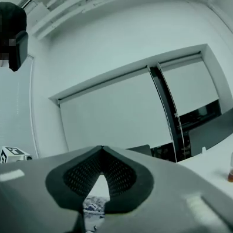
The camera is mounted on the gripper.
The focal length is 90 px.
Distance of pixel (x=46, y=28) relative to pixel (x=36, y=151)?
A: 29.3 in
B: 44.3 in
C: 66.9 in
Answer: C
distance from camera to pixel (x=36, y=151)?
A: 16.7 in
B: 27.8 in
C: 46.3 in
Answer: B
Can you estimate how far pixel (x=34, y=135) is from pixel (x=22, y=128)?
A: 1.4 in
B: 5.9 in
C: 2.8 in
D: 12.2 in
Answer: B
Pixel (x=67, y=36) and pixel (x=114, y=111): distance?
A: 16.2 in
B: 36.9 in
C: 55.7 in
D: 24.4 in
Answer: C
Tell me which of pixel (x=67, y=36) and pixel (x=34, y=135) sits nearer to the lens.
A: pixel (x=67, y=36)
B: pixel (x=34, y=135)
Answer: B
